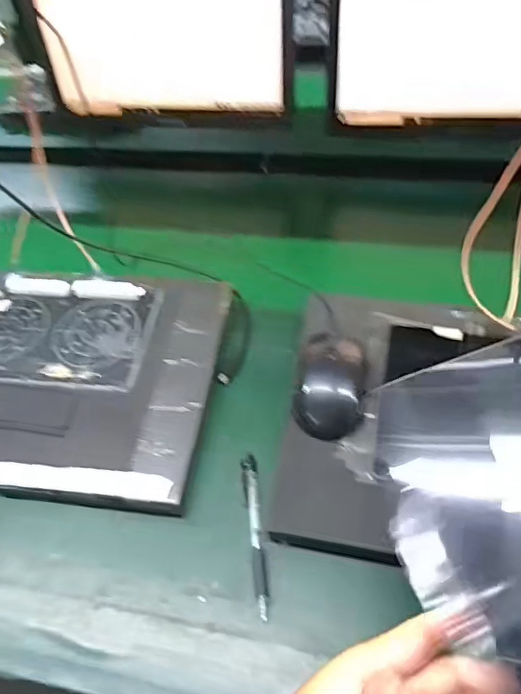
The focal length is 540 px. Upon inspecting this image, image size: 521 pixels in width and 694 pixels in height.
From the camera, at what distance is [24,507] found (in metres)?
0.475

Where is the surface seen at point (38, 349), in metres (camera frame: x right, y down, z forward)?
(-0.232, 0.003, 0.556)

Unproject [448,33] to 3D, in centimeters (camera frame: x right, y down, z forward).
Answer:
(22.4, -37.4, 65.4)

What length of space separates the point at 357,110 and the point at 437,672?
66.7 cm

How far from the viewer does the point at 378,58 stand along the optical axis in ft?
2.258

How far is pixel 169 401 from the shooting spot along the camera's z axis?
1.661 ft

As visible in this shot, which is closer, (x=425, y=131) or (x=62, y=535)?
(x=62, y=535)

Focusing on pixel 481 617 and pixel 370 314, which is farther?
pixel 370 314

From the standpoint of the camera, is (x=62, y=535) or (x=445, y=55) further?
(x=445, y=55)

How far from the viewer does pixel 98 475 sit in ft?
1.548

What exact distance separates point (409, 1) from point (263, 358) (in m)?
0.450

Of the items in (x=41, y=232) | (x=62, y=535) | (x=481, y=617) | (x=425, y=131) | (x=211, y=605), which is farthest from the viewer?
(x=425, y=131)

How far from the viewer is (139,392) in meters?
0.515

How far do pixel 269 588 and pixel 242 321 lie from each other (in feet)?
0.917

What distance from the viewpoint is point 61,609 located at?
0.419 metres

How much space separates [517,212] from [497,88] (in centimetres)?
25.0

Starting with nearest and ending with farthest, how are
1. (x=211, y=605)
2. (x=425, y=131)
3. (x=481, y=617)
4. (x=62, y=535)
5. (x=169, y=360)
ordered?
(x=481, y=617)
(x=211, y=605)
(x=62, y=535)
(x=169, y=360)
(x=425, y=131)

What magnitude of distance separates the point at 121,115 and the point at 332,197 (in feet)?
1.107

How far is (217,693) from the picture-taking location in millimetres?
382

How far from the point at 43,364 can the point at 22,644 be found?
251 mm

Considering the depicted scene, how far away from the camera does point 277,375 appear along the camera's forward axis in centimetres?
56.8

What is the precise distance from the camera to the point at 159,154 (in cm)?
82.3

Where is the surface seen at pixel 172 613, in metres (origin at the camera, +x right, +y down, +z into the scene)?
(-0.068, 0.204, 0.414)
